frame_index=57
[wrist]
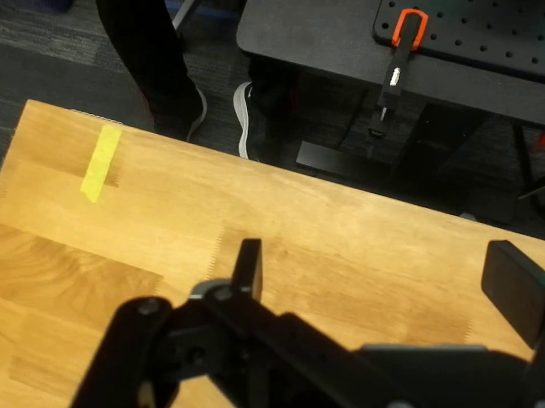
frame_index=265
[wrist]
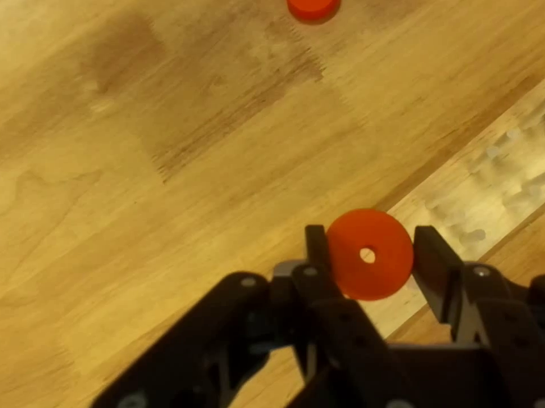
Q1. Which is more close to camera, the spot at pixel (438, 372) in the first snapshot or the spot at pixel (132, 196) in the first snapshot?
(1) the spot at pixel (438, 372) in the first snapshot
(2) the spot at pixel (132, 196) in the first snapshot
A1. 1

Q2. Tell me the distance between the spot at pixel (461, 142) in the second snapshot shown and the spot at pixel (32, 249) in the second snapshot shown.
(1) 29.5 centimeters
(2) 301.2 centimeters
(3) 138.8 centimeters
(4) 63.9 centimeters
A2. 1

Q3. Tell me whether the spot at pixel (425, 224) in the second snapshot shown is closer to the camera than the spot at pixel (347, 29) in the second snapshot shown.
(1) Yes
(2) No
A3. 1

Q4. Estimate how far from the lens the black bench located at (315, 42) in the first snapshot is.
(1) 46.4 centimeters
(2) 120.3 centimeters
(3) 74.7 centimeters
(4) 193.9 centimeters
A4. 1

